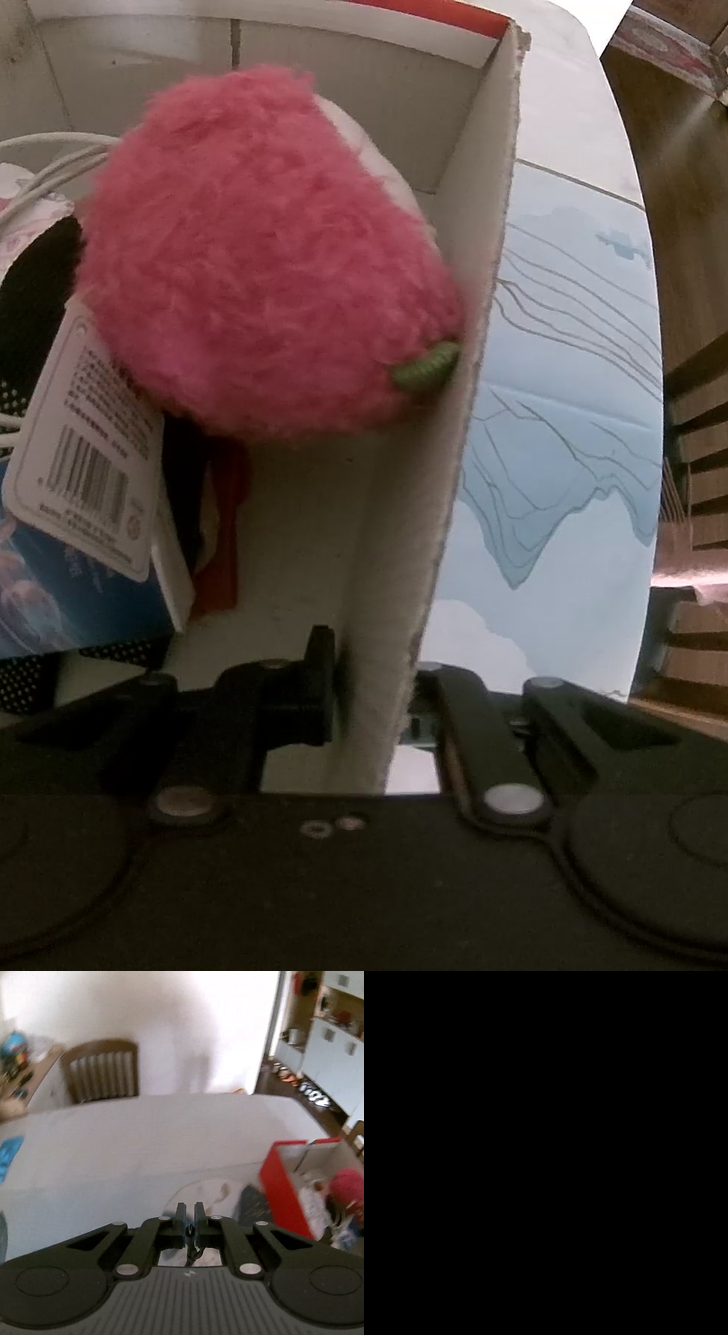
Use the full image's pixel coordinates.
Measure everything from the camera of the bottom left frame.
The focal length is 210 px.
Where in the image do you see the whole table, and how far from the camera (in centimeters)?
[141, 1138], 51.1 centimeters

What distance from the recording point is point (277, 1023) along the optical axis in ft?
7.659

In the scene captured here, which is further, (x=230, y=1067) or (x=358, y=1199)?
(x=230, y=1067)

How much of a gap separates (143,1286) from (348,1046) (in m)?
2.428

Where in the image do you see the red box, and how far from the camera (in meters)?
[283,1192], 0.339 meters

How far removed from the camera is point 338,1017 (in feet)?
5.115

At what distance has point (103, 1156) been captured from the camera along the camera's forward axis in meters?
0.470

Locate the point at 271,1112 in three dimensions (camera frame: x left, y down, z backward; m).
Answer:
(-0.283, -0.132, -0.613)

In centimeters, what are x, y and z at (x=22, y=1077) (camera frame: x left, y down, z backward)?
(75.5, -35.8, -72.2)

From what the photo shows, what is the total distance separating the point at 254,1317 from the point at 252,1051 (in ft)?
4.858

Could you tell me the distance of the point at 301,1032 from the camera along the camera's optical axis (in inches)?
84.65

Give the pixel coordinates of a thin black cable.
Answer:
(191, 1248)

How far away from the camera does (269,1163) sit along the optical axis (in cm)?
39.5

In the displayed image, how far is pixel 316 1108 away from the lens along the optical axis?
2.005 m

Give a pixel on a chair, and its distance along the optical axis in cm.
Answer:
(101, 1069), 107.9 cm

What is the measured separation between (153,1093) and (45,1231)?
115.3 cm

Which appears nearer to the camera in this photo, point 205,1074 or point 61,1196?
point 61,1196

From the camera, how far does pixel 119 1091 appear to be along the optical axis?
1193mm

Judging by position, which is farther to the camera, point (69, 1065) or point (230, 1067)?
point (230, 1067)

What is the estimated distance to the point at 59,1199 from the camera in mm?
387

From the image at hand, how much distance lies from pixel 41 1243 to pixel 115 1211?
17.5 centimetres
